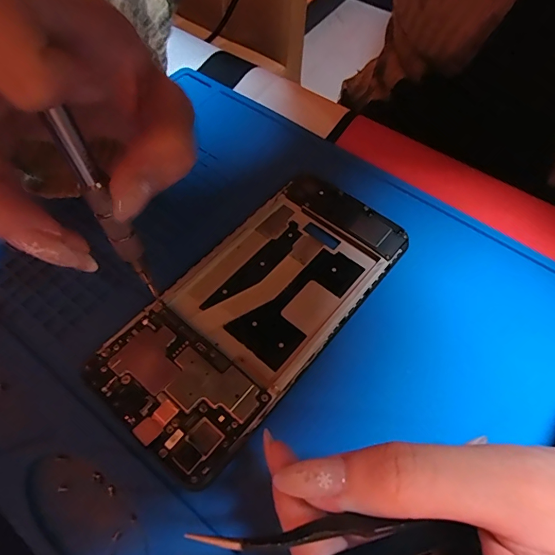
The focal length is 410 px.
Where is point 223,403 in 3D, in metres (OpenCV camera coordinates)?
(-0.021, 0.049, 0.162)

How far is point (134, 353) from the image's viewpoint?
0.172 metres

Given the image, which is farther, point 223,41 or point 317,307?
point 223,41

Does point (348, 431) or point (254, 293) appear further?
point (254, 293)

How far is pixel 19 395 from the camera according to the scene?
0.168m

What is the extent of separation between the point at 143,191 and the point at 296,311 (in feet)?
0.291

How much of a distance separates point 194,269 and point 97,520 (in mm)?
105

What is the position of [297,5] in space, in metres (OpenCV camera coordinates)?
(0.035, -0.478, 0.728)

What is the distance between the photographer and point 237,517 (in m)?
0.147

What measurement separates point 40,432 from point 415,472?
13.9 centimetres

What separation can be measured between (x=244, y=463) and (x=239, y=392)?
0.086 feet

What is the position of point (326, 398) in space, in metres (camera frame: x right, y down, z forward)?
(0.021, 0.051, 0.173)

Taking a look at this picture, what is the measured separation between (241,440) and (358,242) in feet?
0.348

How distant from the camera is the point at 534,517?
0.095 m

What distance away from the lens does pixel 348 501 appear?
0.337ft

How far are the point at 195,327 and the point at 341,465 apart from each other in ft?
0.309

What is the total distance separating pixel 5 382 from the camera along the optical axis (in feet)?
0.560

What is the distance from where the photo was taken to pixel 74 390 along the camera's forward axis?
169mm

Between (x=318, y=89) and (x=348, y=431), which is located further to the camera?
(x=318, y=89)

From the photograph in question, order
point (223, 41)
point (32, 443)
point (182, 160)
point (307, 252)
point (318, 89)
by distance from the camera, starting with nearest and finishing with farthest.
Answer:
point (182, 160)
point (32, 443)
point (307, 252)
point (223, 41)
point (318, 89)

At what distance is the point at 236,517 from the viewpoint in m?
0.147

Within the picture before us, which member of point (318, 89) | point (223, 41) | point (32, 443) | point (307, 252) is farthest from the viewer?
point (318, 89)

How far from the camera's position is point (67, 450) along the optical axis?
0.157m
